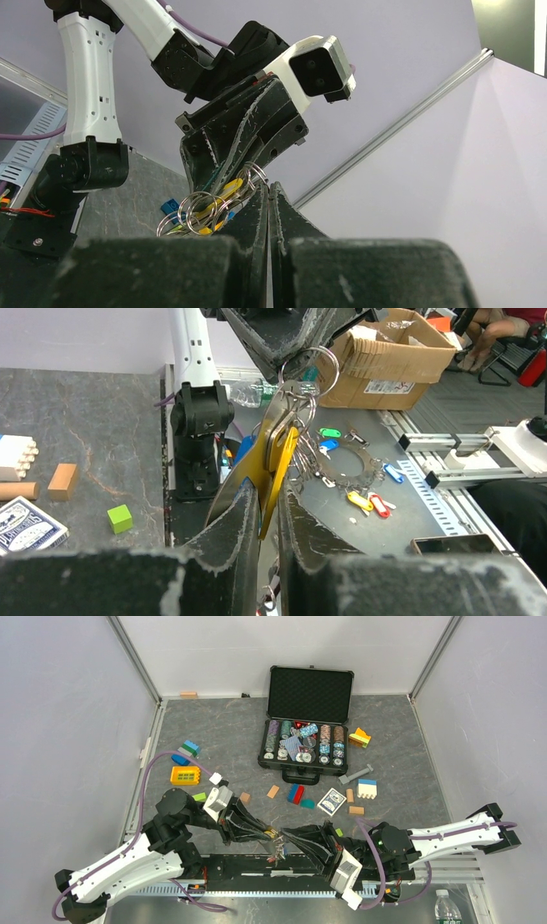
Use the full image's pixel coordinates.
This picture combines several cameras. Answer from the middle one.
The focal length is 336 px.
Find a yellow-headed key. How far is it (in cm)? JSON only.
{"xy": [279, 459], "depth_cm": 12.9}
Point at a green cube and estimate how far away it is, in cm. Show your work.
Position in the image: (119, 519)
Edge pixels: (116, 507), (125, 531)
Span in the image = √((125 − 116)² + (531 − 507)²) = 26 px
True span ≈ 3.5 cm
Distance = focal length × true span ÷ span in the image = 336 × 3.5 ÷ 26 = 45.2 cm
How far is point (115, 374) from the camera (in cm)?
72.4
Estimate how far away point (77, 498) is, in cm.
48.2
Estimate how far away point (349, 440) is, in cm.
71.7
